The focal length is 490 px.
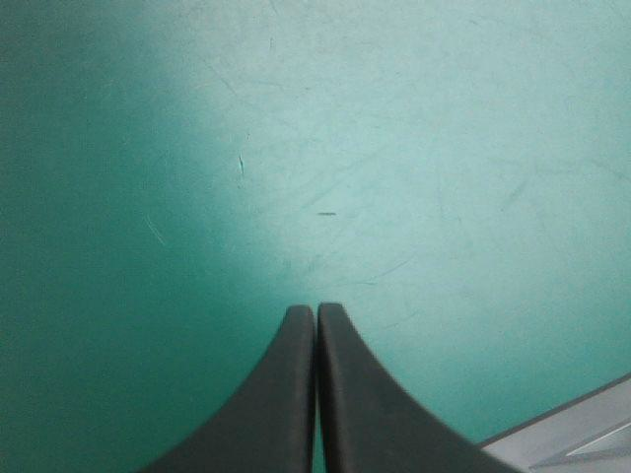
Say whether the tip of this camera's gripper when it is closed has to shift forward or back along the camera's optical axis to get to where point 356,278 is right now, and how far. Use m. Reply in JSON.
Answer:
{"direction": "forward", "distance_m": 0.123}

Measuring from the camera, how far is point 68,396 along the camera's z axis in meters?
0.226

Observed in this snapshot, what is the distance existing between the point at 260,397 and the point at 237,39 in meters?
0.223

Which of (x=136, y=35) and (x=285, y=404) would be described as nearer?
(x=285, y=404)

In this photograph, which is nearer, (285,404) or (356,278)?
(285,404)

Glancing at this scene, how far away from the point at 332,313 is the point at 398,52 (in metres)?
0.195

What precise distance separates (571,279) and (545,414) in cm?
6.7

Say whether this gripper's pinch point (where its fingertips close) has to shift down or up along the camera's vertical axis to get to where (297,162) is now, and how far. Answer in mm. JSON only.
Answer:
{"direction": "up", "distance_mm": 58}

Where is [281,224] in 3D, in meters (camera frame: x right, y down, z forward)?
(-0.015, 0.006, 0.246)

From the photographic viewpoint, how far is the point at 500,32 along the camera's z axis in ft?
0.885

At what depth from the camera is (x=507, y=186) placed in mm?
255

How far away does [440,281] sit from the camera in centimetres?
24.5

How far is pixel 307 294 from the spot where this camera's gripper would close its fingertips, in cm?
12.1

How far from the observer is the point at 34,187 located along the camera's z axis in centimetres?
24.2

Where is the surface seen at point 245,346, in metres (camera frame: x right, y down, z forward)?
(-0.031, 0.064, 0.234)

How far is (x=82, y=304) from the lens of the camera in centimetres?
23.4

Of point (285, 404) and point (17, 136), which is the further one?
point (17, 136)

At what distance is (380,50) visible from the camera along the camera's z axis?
0.869 feet

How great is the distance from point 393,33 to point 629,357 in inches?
8.02

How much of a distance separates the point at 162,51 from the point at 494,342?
8.85 inches

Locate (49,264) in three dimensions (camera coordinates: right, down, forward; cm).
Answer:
(-12.6, 2.5, 23.6)

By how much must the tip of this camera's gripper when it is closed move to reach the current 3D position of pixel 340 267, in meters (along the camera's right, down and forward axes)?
(0.013, -0.004, 0.124)

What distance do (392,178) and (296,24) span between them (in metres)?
0.099

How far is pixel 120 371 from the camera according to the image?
23.0cm

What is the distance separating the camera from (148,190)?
0.245 meters
